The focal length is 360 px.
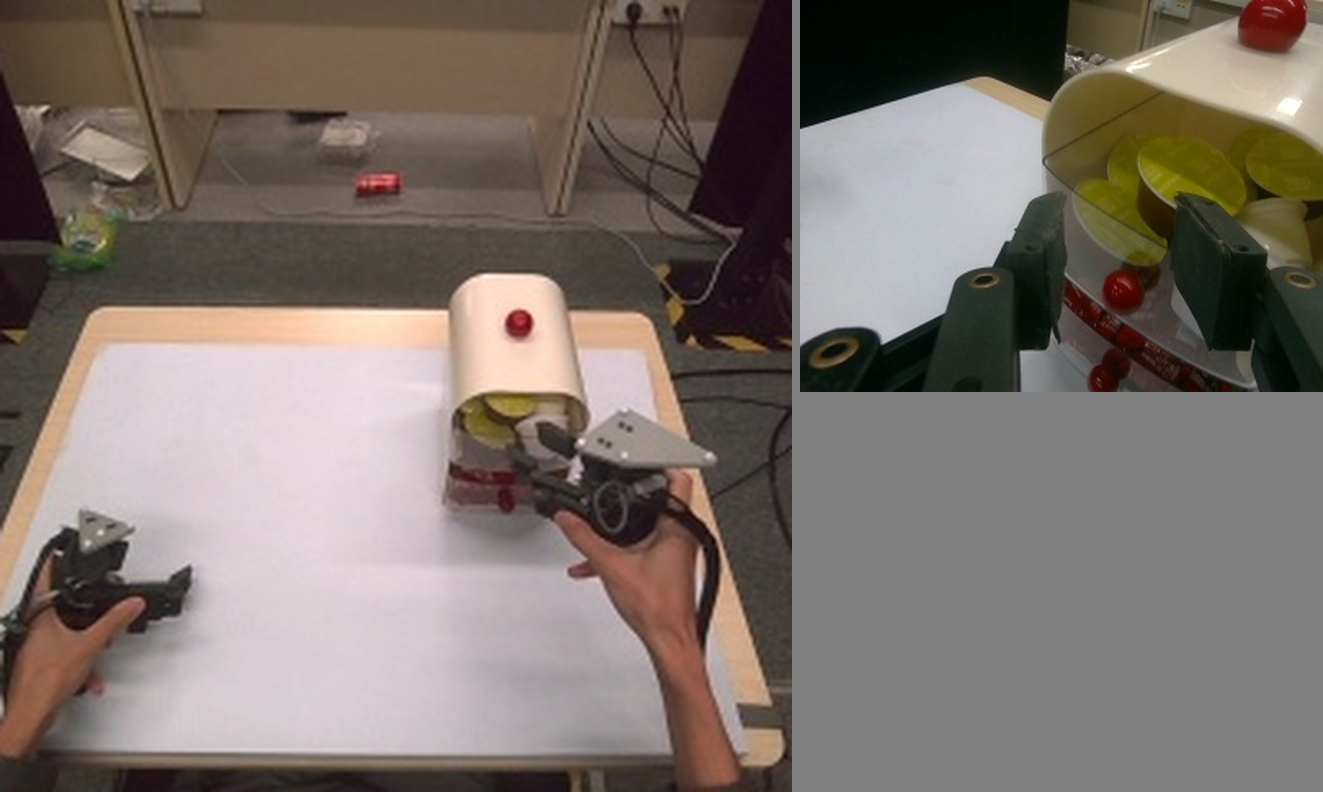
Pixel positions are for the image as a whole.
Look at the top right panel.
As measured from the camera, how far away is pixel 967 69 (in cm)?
116.1

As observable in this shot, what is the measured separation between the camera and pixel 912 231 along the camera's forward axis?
1.151 ft

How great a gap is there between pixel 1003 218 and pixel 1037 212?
0.281 meters

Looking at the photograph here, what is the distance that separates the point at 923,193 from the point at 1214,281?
369mm

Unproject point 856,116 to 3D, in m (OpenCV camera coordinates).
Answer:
(-0.287, -0.111, 0.518)

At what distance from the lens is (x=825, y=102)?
0.888 metres

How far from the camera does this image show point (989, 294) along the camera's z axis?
66 millimetres

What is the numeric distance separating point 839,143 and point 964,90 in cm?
20.9

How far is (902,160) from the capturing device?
0.440 meters

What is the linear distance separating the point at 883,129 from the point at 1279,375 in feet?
1.728

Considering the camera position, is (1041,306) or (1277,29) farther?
(1277,29)

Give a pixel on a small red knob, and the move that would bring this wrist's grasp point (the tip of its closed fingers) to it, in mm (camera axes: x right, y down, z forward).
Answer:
(1121, 289), offset (5, 26, 18)

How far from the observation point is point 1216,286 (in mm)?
73

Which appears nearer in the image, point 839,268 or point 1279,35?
point 1279,35

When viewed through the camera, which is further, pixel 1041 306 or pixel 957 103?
pixel 957 103

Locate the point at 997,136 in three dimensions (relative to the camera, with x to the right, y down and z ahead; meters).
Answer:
(-0.087, -0.081, 0.493)

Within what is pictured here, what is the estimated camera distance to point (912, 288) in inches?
11.82

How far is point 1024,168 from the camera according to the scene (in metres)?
0.437
